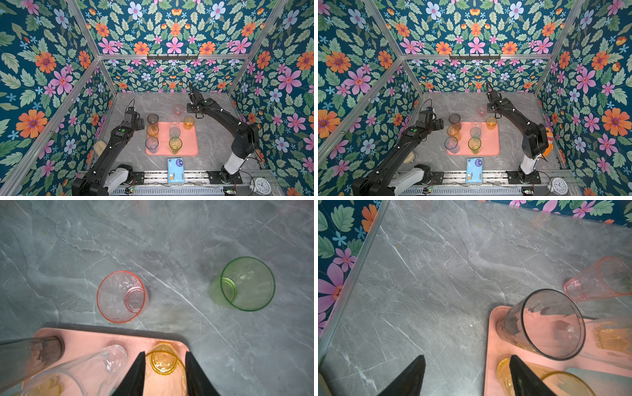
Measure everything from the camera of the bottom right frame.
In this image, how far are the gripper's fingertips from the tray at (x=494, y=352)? Approx. 0.183 m
